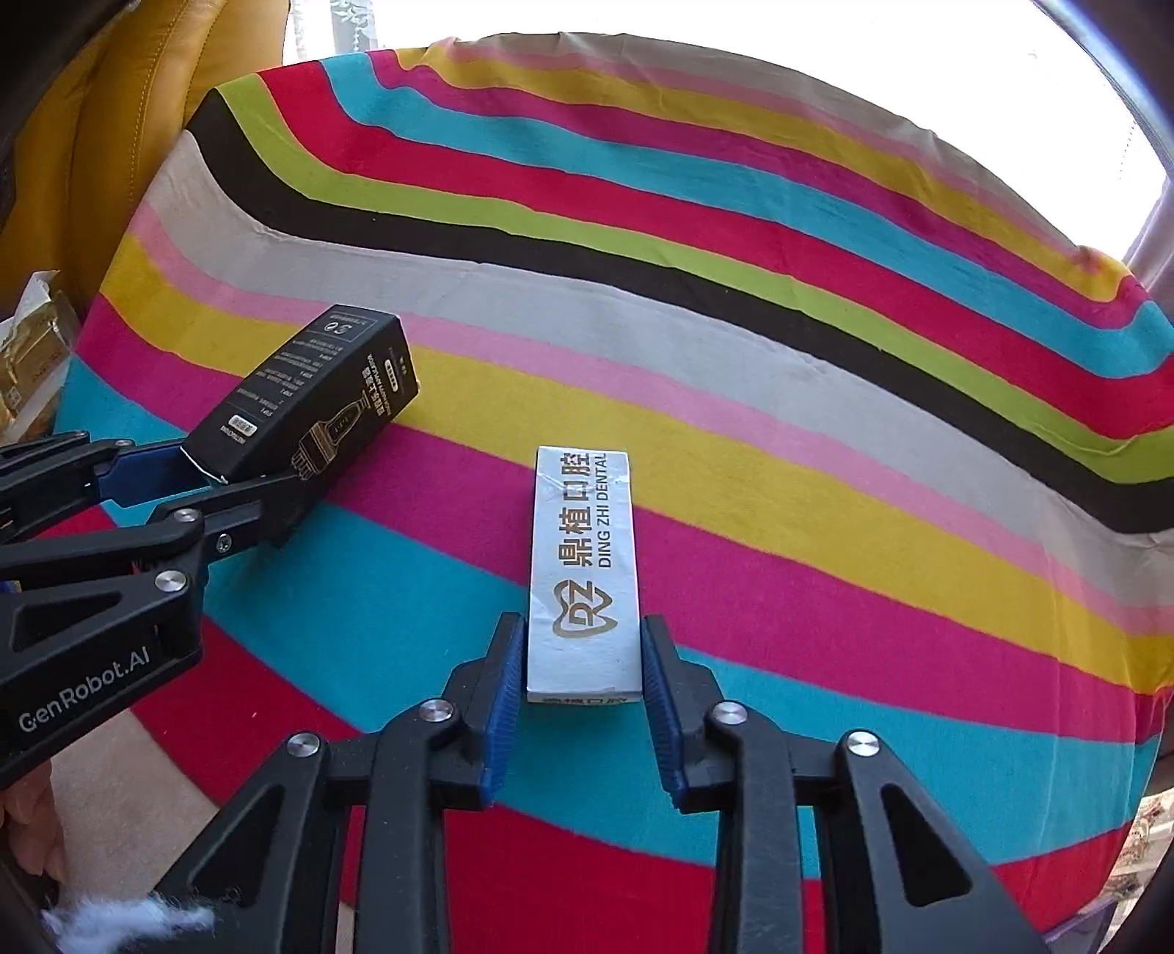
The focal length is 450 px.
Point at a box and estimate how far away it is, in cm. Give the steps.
Location: (585, 607)
Endpoints: (531, 574), (636, 577)
Apparent span = sqrt((636 - 531)^2 + (577 - 574)^2) = 105 px
Physical span ≈ 2.7 cm
Depth = focal length * physical span / apparent span = 450 * 2.7 / 105 = 11.6 cm
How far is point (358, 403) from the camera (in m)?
0.139
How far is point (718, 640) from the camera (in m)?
0.134
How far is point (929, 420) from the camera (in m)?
0.196
